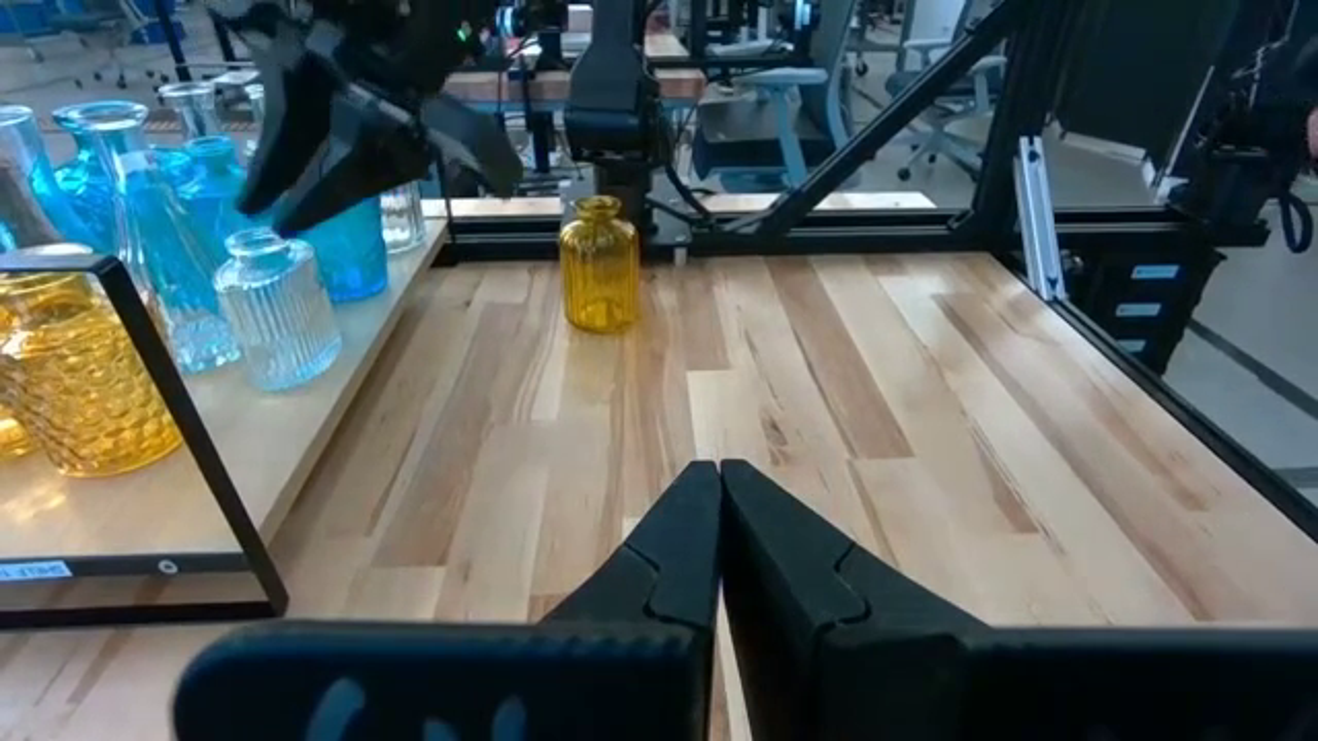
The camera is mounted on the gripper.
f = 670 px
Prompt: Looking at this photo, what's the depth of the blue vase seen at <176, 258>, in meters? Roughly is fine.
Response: About 0.39m.

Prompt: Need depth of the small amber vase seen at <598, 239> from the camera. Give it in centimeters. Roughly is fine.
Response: About 50cm.

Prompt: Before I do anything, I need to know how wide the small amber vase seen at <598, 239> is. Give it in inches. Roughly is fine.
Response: About 2in.

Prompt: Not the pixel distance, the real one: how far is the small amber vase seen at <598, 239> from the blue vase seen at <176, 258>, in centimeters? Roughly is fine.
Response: About 27cm.

